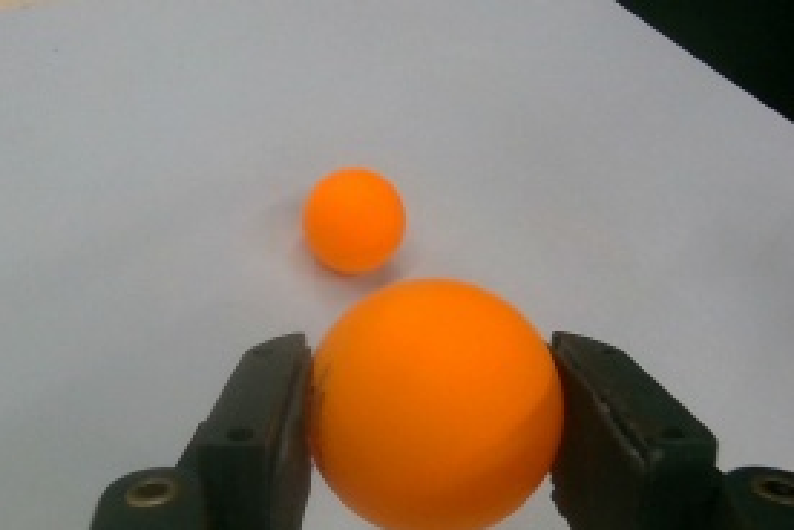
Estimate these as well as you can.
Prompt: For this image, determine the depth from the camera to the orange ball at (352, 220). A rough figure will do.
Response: roughly 23 cm

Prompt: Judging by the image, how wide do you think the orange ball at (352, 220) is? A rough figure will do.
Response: roughly 4 cm

